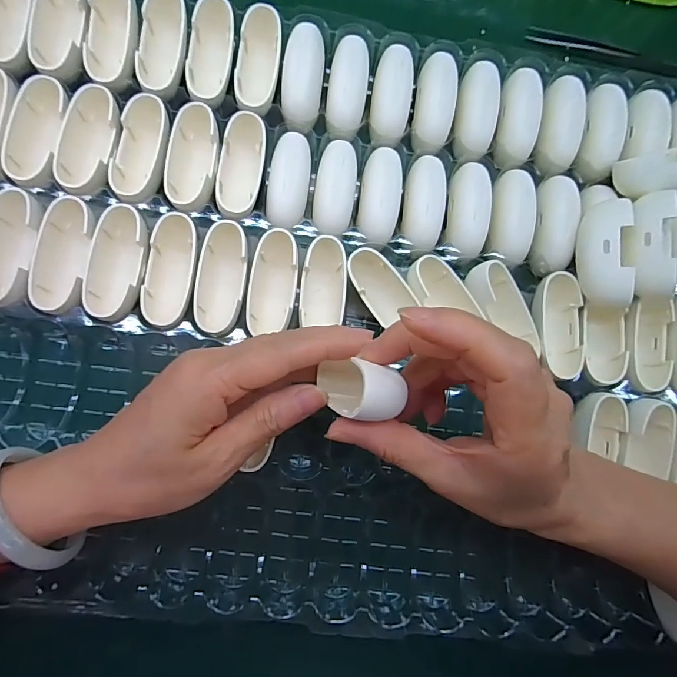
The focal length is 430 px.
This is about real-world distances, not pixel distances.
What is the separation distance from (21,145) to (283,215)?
0.527ft

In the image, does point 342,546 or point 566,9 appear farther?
point 566,9

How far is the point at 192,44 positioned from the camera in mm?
283

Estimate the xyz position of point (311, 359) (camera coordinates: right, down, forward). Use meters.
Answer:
(-0.012, 0.009, 0.194)

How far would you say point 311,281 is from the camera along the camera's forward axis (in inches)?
11.35

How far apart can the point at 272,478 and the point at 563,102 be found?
32.7cm

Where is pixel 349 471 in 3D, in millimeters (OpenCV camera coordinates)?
(7, 85, 272)

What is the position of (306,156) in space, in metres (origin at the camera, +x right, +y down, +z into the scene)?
(-0.022, -0.123, 0.290)

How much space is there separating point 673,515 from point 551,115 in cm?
26.6

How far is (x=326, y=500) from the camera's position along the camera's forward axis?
27.2cm

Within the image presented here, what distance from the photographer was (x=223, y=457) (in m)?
0.188

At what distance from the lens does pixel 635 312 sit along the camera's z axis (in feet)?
0.916

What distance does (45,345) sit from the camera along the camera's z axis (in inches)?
10.13

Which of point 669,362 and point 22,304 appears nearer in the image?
point 22,304

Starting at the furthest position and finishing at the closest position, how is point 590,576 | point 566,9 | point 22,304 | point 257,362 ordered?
point 566,9 > point 590,576 > point 22,304 > point 257,362

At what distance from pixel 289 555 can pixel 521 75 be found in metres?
0.360

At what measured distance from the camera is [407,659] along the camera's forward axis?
319 mm

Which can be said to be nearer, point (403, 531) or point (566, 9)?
point (403, 531)

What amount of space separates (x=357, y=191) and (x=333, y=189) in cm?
2.6

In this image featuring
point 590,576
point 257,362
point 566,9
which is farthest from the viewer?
point 566,9

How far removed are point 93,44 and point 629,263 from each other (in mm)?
374

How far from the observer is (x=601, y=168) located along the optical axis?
29.9 centimetres

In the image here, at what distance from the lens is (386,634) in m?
0.245
